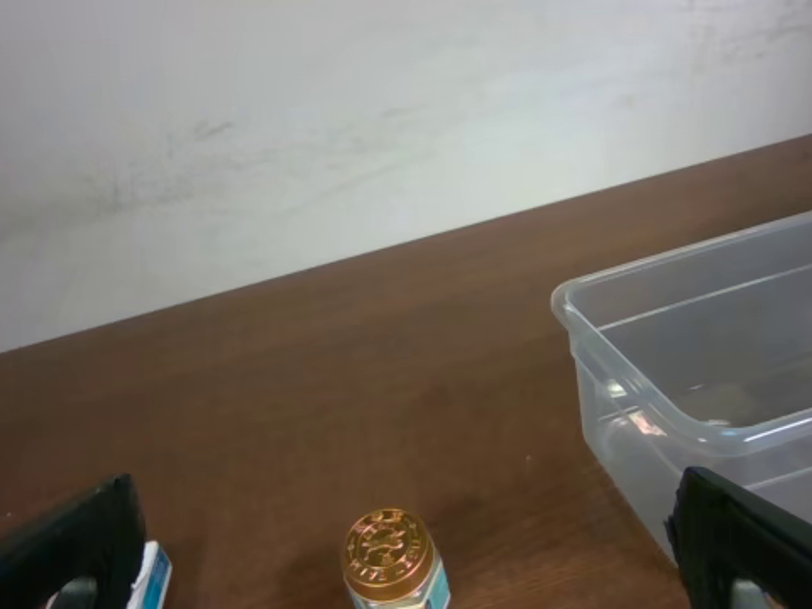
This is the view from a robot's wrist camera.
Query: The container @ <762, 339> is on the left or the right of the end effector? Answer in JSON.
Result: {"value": "right"}
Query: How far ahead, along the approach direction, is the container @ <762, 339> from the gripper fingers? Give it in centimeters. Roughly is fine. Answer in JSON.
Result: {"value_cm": 22}
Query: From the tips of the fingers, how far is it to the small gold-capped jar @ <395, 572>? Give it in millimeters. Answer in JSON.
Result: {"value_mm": 142}
